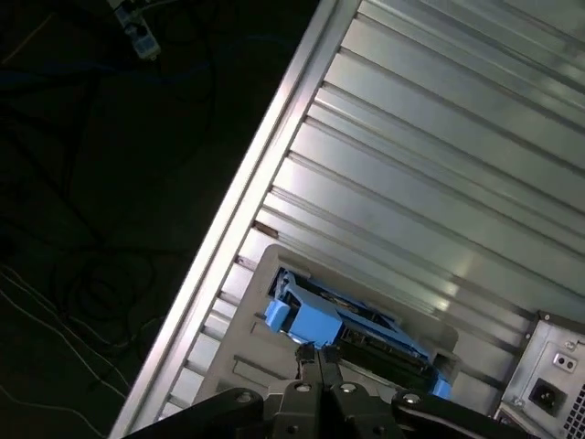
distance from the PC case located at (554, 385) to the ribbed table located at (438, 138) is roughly 0.258m
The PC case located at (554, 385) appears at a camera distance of 0.331m.
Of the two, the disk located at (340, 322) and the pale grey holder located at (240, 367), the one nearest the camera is the disk.
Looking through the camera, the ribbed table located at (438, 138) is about 0.370m away.
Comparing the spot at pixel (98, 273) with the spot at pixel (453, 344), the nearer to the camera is the spot at pixel (453, 344).
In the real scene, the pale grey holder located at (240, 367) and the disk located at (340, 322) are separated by 0.179m, point to point.
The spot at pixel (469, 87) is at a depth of 0.370m.
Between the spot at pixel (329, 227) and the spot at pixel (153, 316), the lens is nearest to the spot at pixel (329, 227).
